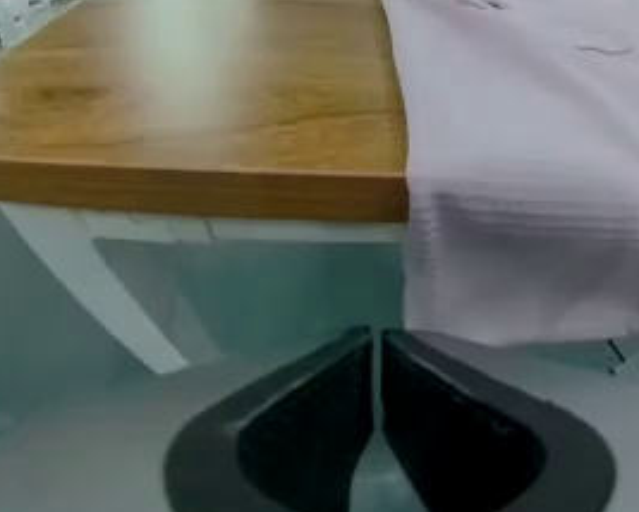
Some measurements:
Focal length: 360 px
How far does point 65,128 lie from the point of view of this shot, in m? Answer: About 0.127m from the camera.
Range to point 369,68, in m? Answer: 0.156m from the camera.
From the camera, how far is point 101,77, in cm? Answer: Depth: 14.8cm.
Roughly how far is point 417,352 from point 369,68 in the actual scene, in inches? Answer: Roughly 5.1in.
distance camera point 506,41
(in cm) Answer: I'd say 16.1cm.
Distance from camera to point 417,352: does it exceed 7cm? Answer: yes
